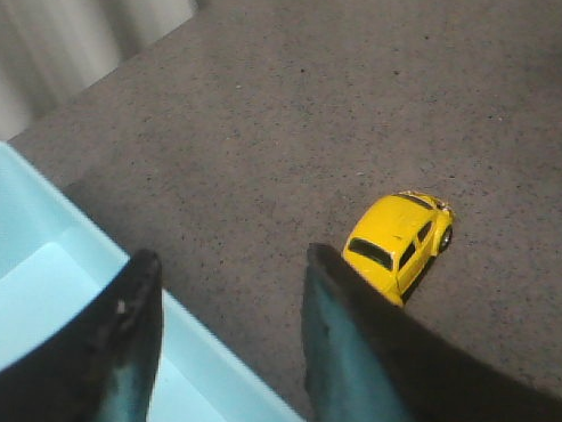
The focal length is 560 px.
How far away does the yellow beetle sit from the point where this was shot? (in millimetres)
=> 346
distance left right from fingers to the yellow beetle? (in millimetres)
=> right by 112
